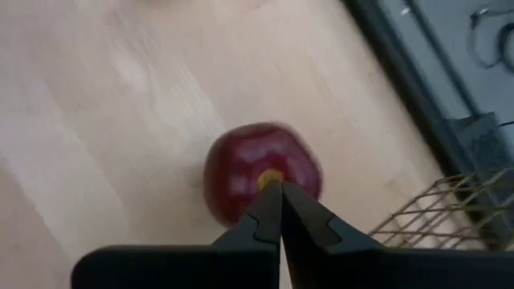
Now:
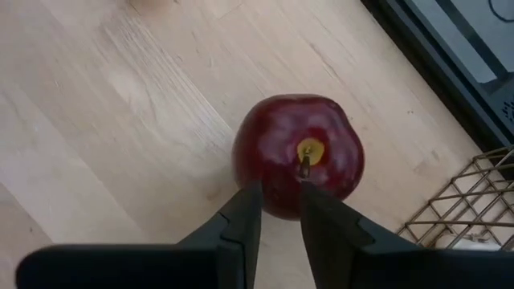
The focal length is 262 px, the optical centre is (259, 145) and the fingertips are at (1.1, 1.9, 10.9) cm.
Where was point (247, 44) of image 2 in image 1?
[250, 48]
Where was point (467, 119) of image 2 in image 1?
[436, 146]
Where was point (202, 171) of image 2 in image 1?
[192, 159]
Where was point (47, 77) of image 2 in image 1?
[56, 52]
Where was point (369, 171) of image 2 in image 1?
[337, 185]
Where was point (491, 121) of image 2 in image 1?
[455, 151]
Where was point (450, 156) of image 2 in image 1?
[416, 176]
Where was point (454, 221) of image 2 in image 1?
[411, 231]
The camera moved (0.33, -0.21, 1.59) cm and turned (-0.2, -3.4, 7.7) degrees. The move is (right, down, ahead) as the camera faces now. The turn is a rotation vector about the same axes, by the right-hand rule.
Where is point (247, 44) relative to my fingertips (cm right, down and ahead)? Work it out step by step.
In image 1: (250, 48)
Lens distortion: small
Without the rotation = (250, 48) rotated by (0.2, 3.4, -7.7) degrees = (253, 48)
Disparity in x = 253 − 247 = 6 px, too small to triangulate
Depth ≈ 20.6 cm
Right of the camera = (x − centre x) × depth ÷ focal length = (247 − 259) × 20.6 ÷ 262 = -0.9 cm
Down from the camera = (y − centre y) × depth ÷ focal length = (44 − 145) × 20.6 ÷ 262 = -7.9 cm
From the fingertips = (right, down, depth) − fingertips = (-0.9, -7.9, 20.6) − (1.1, 1.9, 10.9) = (-2.0, -9.8, 9.7) cm
Between the fingers? no
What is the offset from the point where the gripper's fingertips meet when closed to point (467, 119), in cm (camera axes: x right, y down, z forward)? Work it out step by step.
In image 1: (436, 146)
Lens distortion: small
Without the rotation = (436, 146) rotated by (0.2, 3.4, -7.7) degrees = (458, 119)
Disparity in x = 458 − 467 = -9 px, too small to triangulate
Depth ≈ 22.0 cm
Right of the camera ≈ 17.7 cm
Down from the camera ≈ -2.3 cm
From the fingertips = (right, down, depth) − fingertips = (17.7, -2.3, 22.0) − (1.1, 1.9, 10.9) = (16.6, -4.2, 11.1) cm
Between the fingers? no
